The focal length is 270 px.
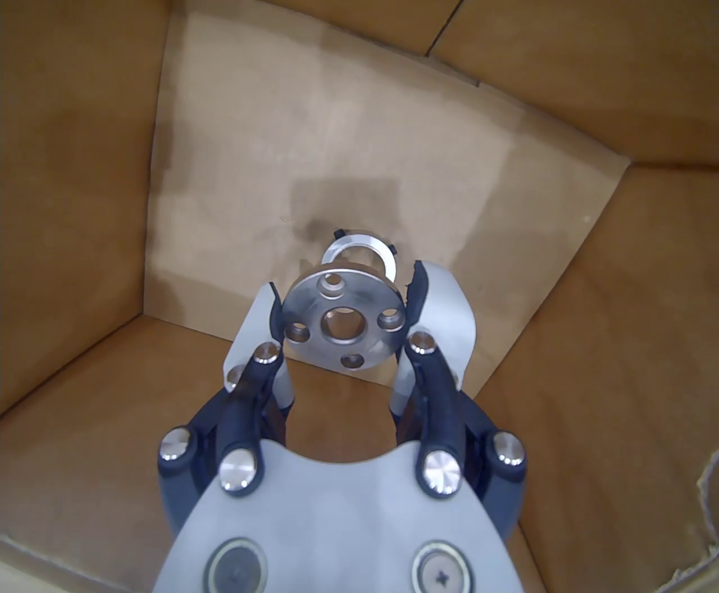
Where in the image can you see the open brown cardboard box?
(360,140)

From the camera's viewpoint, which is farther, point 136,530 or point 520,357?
point 520,357

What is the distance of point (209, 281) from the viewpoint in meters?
0.197

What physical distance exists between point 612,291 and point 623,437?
0.080m

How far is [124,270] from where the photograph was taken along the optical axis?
0.176 meters

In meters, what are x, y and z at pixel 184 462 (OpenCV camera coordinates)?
(-0.040, 0.043, 0.063)

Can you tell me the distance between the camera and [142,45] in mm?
125

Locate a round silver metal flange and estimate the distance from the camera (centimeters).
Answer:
(342, 329), 11.7 centimeters

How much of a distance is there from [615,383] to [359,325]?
0.466 feet

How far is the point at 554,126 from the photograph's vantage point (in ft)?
0.483

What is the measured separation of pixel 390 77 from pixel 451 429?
0.561ft

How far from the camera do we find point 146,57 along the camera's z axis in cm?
13.1

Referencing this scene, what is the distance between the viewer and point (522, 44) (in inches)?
3.64

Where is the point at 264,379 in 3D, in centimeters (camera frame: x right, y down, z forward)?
(-2.5, 2.8, 8.0)

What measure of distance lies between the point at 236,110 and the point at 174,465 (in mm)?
174

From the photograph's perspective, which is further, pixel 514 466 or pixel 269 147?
pixel 269 147

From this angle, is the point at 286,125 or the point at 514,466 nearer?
the point at 514,466

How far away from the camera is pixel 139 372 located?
165 mm

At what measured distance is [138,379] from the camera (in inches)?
6.34
